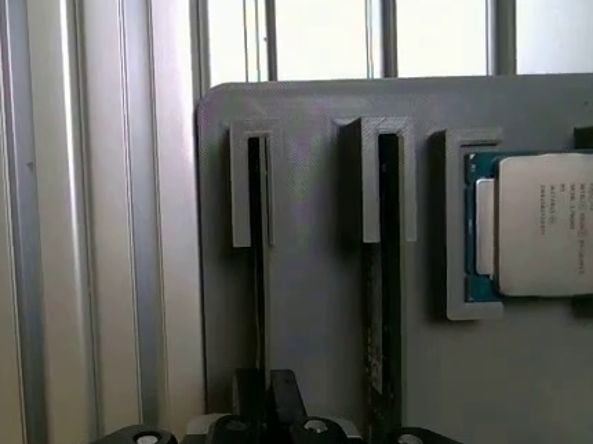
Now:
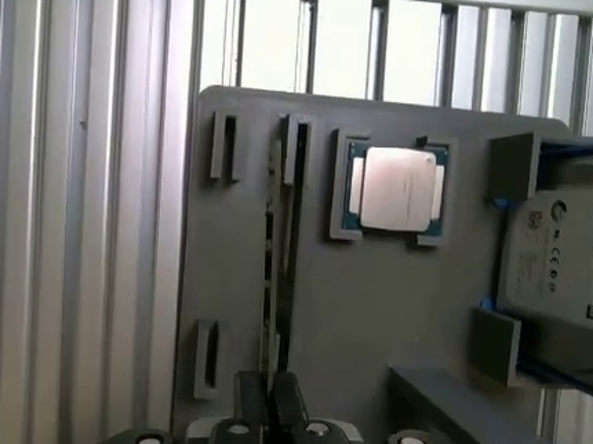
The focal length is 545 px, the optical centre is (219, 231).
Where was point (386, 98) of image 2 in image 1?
[522, 66]
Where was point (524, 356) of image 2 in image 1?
out of view
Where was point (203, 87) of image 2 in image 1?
[213, 81]
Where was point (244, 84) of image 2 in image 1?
[281, 71]
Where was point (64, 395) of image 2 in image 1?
out of view
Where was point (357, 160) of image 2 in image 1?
[483, 183]
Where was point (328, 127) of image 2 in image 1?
[425, 129]
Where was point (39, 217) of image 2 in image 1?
out of view
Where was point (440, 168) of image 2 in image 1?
out of view
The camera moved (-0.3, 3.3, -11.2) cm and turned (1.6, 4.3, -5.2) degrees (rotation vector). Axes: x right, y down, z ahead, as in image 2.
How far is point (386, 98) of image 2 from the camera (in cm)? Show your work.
Match in image 1: (522, 66)
Lens distortion: small
Without the rotation = (522, 66) rotated by (-1.6, -4.3, 5.2) degrees = (481, 113)
Disparity in x = 481 - 386 = 95 px
Pixels from centre = 481 - 219 = 262 px
Depth = (focal length * move right - pixels from centre * move ahead) / disparity = (545 * (-0.3) - 262 * (-11.2)) / 95 = (-163.5 - (-2934.4)) / 95 = 2770.9 / 95 = 29.2 cm
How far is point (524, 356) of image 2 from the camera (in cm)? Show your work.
Match in image 1: out of view, so can't triangulate
Depth by eye: about 26.9 cm
